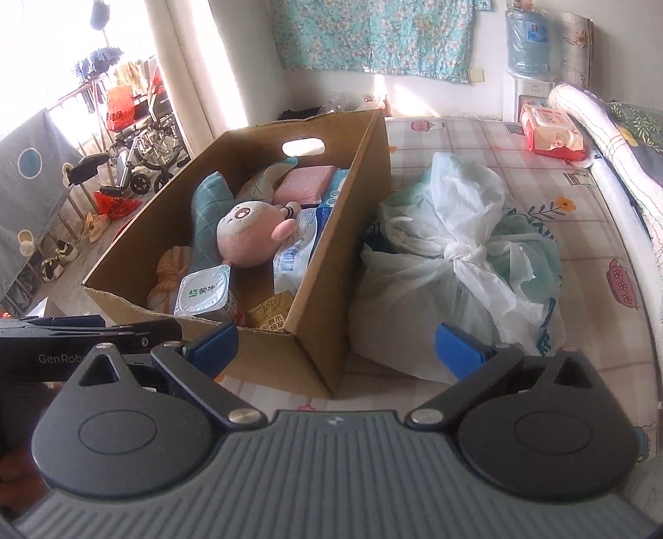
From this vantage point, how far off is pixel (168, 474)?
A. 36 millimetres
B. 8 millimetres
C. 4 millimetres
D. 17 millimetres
A.
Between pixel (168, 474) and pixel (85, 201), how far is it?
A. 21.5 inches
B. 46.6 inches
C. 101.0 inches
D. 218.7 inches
C.
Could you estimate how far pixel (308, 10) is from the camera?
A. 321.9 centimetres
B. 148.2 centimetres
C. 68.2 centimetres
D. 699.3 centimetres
B.
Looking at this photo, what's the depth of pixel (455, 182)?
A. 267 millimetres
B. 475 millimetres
A.
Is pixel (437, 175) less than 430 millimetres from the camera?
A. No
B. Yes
B.
